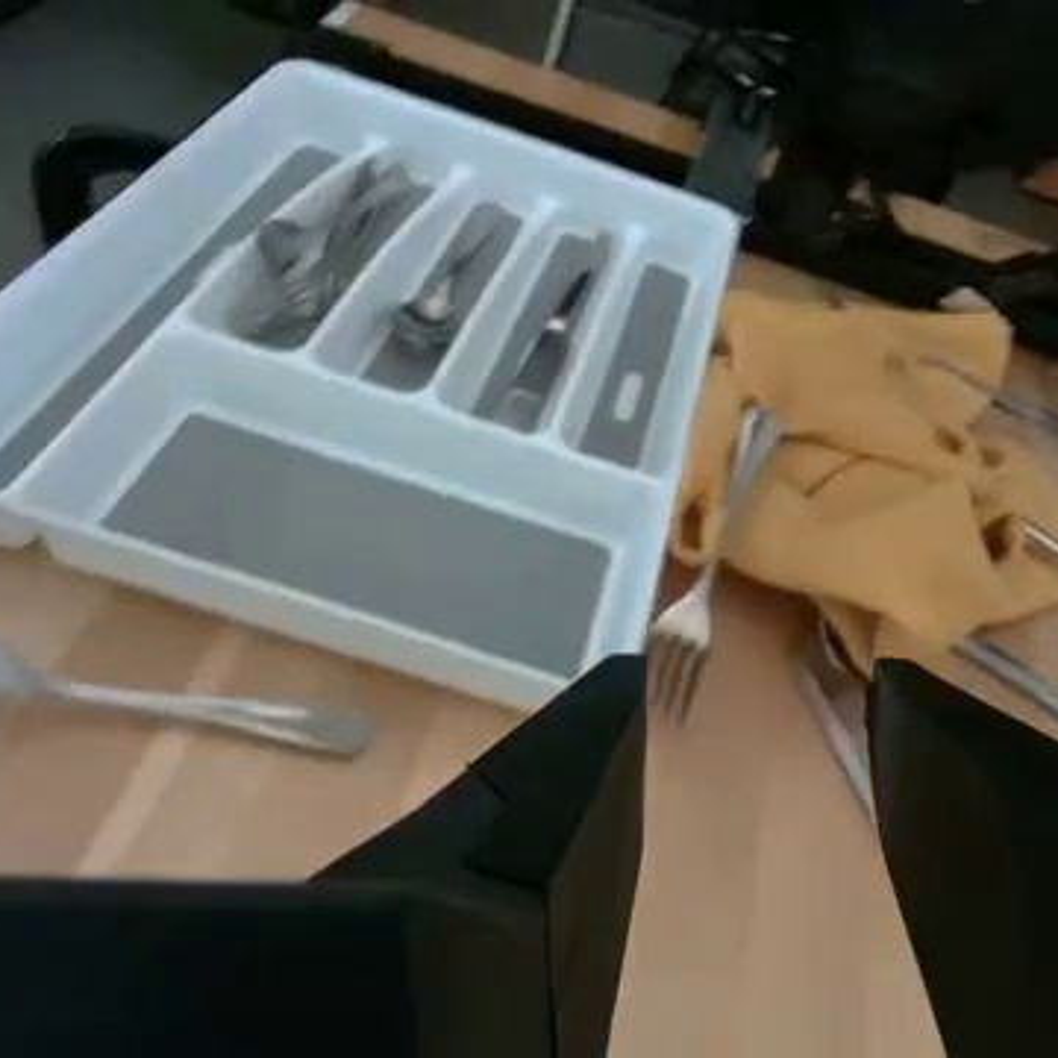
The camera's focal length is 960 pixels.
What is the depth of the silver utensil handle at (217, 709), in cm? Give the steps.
Real span ≈ 11.4 cm
Edges: (58, 683), (371, 735)
Span in the image = √((371 − 58)² + (735 − 683)²) = 317 px
Distance from the camera = focal length × real span ÷ span in the image = 960 × 11.4 ÷ 317 = 34.5 cm
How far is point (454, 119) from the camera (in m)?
0.603
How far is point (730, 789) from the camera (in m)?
0.399
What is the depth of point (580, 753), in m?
0.079
